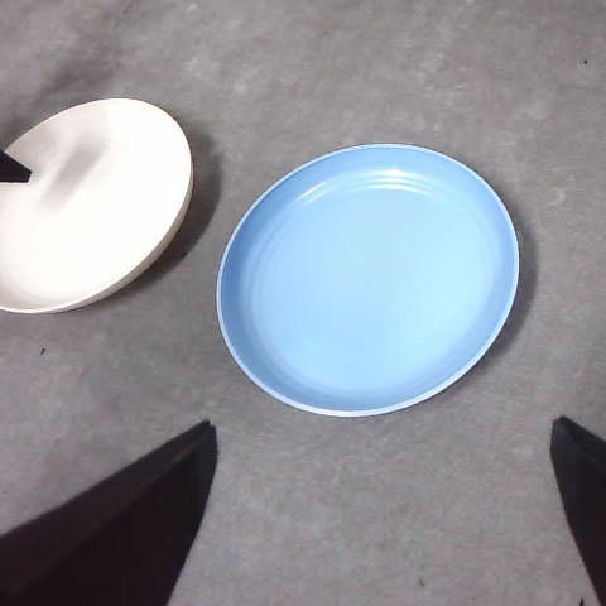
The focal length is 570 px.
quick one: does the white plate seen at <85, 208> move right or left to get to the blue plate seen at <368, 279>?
Right.
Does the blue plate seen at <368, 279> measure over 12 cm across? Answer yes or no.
Yes.
